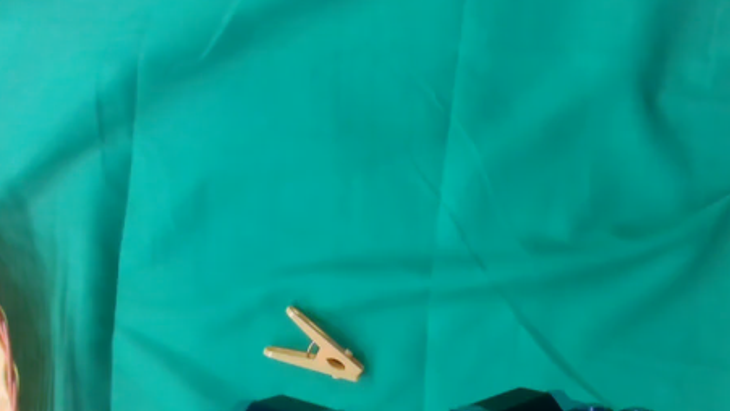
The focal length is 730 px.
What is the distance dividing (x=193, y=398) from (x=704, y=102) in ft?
1.12

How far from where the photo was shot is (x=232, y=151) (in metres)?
0.43

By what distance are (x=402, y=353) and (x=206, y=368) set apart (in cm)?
11.3

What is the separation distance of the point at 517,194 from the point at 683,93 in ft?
0.37

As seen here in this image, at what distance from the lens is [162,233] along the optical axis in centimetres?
43.2

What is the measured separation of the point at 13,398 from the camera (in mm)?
413

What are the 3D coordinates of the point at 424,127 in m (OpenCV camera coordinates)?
(0.035, -0.046, 0.422)

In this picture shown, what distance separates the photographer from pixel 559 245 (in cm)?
41.8

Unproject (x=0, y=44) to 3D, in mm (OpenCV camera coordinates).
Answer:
(-207, -92, 433)

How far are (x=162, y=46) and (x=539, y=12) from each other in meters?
0.22

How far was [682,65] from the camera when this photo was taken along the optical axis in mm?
411

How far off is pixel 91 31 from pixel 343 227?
0.598 ft

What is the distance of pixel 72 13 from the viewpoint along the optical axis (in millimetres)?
430

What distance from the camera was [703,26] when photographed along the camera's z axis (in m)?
0.41

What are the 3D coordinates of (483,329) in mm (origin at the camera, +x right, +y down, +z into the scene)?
(69, 72, 422)

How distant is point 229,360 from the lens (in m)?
0.43

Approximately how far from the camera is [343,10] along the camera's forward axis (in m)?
0.42

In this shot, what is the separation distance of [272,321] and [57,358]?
0.12 m
